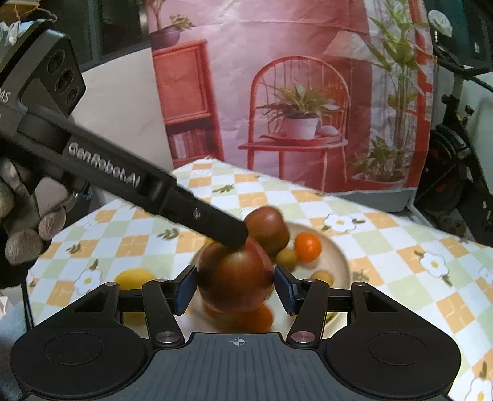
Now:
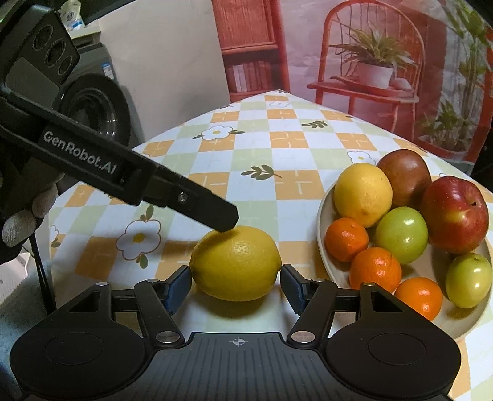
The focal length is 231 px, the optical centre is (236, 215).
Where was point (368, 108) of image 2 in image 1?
[298, 159]
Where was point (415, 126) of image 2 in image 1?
[347, 168]
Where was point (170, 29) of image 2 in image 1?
[125, 97]
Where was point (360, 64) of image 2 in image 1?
[286, 120]
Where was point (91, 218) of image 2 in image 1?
[58, 267]
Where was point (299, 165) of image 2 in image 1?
hidden
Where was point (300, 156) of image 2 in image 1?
hidden
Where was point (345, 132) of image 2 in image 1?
[247, 192]
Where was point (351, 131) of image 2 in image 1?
[253, 190]
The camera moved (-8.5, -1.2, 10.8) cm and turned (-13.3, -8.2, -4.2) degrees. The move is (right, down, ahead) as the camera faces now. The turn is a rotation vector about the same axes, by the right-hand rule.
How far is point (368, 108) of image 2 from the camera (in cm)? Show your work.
Same point in image 1: (298, 159)
Lens distortion: too large to triangulate
Depth ≈ 66.7 cm
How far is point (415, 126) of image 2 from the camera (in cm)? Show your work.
Same point in image 1: (347, 168)
Lens distortion: too large to triangulate
Depth ≈ 66.0 cm
